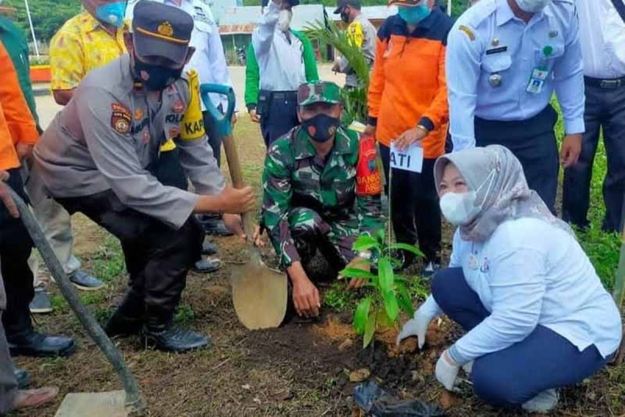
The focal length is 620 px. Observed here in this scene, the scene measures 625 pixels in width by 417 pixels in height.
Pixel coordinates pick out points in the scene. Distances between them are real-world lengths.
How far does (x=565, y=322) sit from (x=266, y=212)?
180 cm

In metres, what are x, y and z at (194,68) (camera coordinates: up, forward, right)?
(1.03, 4.55, -0.87)

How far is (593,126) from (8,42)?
369cm

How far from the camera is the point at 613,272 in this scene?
3498 millimetres

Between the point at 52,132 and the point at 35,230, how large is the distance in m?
0.81

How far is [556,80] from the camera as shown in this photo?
335cm

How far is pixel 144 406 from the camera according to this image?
103 inches

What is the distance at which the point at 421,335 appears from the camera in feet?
9.17

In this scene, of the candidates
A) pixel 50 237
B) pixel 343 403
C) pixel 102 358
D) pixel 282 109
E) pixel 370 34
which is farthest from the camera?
pixel 370 34

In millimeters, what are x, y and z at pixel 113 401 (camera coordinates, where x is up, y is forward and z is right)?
(-825, 2637, -852)

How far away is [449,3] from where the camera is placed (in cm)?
1280

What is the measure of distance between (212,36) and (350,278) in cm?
231

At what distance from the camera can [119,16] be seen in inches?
140

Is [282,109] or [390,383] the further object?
[282,109]

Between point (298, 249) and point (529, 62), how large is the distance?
64.5 inches

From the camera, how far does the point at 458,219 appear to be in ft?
7.52

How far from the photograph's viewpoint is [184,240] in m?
2.94

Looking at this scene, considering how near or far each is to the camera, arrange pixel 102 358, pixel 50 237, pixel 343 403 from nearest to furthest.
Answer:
pixel 343 403 → pixel 102 358 → pixel 50 237

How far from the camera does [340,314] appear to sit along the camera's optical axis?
3.37 meters

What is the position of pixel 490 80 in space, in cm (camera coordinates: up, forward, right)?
(65, 313, 91)

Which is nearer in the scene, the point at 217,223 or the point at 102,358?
the point at 102,358

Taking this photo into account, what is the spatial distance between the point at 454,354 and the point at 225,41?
40.4 m

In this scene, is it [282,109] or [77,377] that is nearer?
[77,377]
